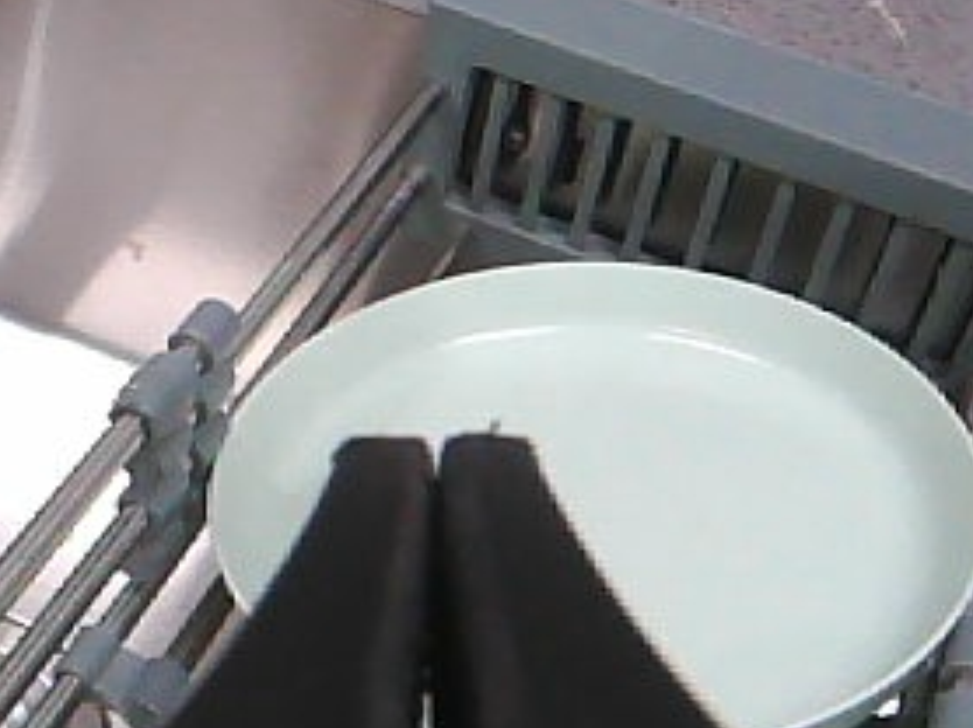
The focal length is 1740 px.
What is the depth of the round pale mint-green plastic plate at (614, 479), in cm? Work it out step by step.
Real size ≈ 17.5 cm
Endpoints: (270, 375), (970, 588)
Size in the image = √((970 - 270)² + (588 - 375)²) = 732 px
Distance from the camera = focal length × real size / size in the image = 1740 × 17.5 / 732 = 41.6 cm
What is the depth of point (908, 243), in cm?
48.8
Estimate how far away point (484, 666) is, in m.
0.087
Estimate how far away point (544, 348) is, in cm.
48.2
